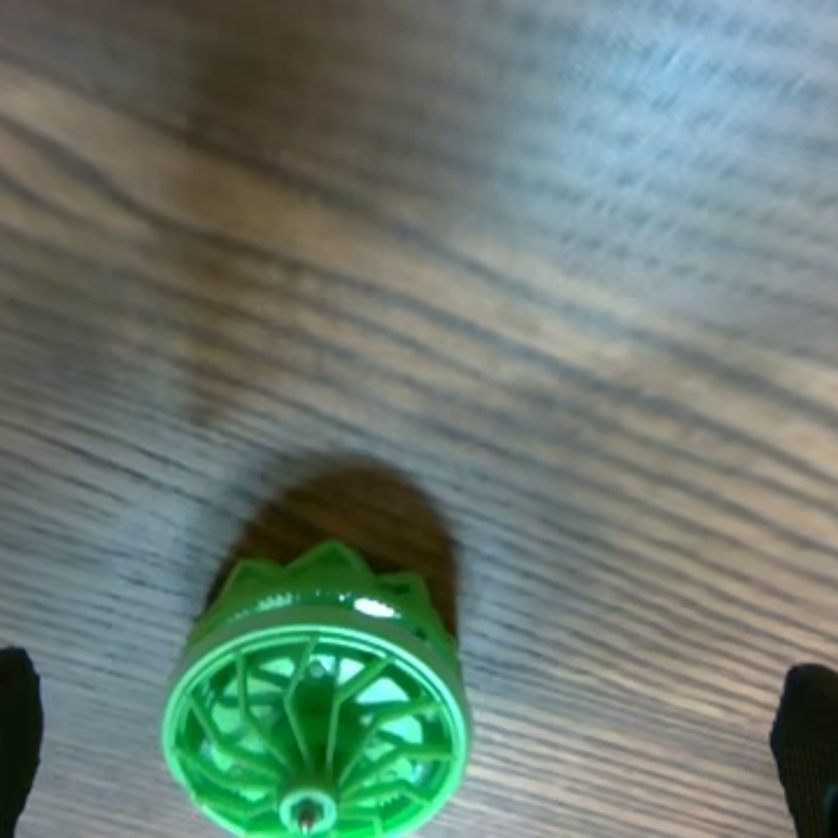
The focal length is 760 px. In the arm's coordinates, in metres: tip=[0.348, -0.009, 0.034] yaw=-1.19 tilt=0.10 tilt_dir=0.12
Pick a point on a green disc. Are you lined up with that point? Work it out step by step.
Green disc: pixel (320, 720)
Where the gripper would land: (402, 527)
Offset right in the image ~ -0.014 m
Offset up in the image ~ -0.020 m
Image right, in the arm's axes = (cos(yaw), sin(yaw)) = (cos(-1.19), sin(-1.19)) = (0.372, -0.928)
Image up, in the arm's axes = (-sin(yaw), cos(yaw)) = (0.928, 0.372)
Move = offset right * image right + offset up * image up = -0.014 * (0.372, -0.928) + (-0.020) * (0.928, 0.372) = (-0.024, 0.006) m
Goal = tip + move = (0.348, -0.009) + (-0.024, 0.006) = (0.324, -0.003) m
Length of the move = sqrt((-0.024)**2 + 0.006**2) = 0.025 m
Lined up (within 0.02 m)? 0.025 >= 0.02, so no
